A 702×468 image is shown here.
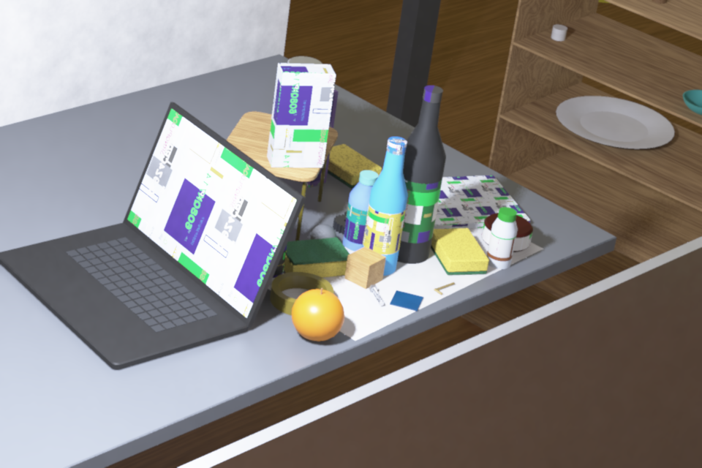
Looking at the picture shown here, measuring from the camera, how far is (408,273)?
9.778 ft

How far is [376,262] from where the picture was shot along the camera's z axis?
9.542ft

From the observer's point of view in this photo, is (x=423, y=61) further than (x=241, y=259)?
Yes

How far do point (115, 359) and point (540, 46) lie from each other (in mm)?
1634

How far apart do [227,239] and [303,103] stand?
0.27 m

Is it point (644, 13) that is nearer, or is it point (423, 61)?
point (644, 13)

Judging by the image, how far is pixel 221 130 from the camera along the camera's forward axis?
3358mm

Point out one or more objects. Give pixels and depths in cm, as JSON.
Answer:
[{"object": "bottle", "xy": [387, 206], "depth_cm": 289.9}, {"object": "sponge", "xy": [349, 165], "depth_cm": 323.8}]

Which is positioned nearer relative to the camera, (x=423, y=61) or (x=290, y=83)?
(x=290, y=83)

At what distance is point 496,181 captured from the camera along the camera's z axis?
10.806 feet

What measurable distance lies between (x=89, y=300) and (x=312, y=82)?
1.638 feet

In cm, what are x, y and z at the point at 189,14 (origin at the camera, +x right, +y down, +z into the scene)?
(-30.8, -42.0, 347.2)

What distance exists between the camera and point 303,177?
2937 millimetres

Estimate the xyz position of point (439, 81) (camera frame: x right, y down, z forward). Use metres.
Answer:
(0.267, -0.461, 5.493)

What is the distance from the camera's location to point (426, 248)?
118.49 inches

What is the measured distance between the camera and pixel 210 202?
2.84 m

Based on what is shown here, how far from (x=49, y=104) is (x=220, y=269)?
683 millimetres

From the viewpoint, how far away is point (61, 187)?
3.08m
